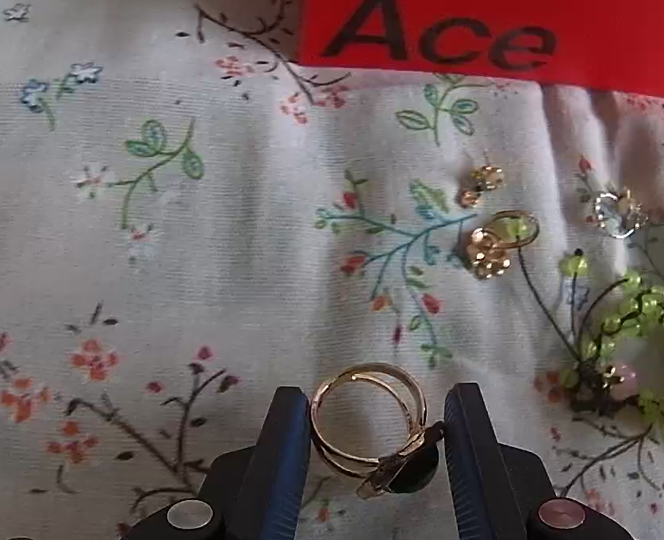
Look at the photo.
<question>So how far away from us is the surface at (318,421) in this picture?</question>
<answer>It's 133mm away.</answer>
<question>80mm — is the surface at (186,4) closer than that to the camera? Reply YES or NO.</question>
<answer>NO</answer>
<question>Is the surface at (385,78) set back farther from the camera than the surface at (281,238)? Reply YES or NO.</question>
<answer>YES</answer>
